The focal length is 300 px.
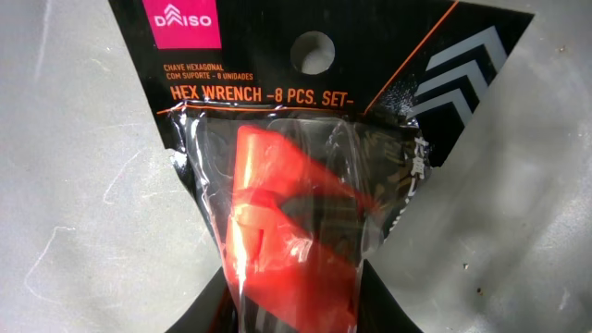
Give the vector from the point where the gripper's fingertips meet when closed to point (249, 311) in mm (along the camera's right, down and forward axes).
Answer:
(-10, -1, -26)

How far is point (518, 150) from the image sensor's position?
86 mm

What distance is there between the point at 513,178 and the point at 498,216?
12 millimetres

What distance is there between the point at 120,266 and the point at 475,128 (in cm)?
12.2

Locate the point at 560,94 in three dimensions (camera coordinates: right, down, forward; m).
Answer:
(0.072, -0.020, 0.081)

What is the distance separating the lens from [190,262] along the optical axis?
0.100m

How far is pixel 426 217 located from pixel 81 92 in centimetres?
11.0

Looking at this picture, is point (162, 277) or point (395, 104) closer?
point (395, 104)

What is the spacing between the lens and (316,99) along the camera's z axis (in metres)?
0.079

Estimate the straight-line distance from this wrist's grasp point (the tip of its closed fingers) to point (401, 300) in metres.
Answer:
0.038

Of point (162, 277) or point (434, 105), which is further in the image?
point (162, 277)

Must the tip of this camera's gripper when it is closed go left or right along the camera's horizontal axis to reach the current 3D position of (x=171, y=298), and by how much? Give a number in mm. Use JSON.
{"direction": "left", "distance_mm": 43}

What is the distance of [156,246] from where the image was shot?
10.0cm

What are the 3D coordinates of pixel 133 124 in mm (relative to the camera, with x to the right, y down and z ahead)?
(-49, -13, 90)

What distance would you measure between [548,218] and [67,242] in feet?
0.498

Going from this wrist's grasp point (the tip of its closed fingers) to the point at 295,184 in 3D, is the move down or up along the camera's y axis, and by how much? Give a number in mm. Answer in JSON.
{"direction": "up", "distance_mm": 30}

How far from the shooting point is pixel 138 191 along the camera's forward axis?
95 millimetres

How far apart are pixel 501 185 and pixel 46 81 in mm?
137

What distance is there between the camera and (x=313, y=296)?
69 mm

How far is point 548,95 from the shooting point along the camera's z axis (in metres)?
0.082

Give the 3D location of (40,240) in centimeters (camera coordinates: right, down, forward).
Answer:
(-8.6, 2.5, 10.0)

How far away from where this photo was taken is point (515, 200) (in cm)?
8.8

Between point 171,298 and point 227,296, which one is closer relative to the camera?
point 227,296

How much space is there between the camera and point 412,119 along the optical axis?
3.24 inches

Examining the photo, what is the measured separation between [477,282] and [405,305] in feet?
0.078
